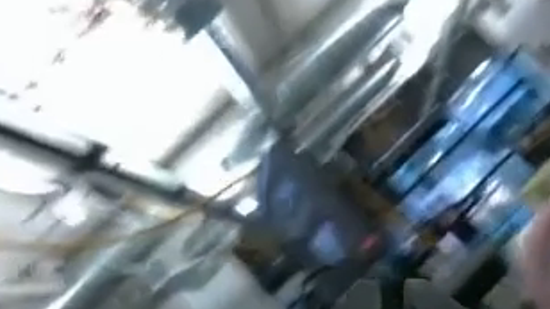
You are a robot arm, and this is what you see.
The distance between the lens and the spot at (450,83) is 458 cm.
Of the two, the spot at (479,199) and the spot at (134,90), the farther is the spot at (479,199).
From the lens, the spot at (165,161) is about 430 cm away.
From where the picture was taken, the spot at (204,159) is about 452 cm away.
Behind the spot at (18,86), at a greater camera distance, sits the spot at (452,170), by 132 cm.
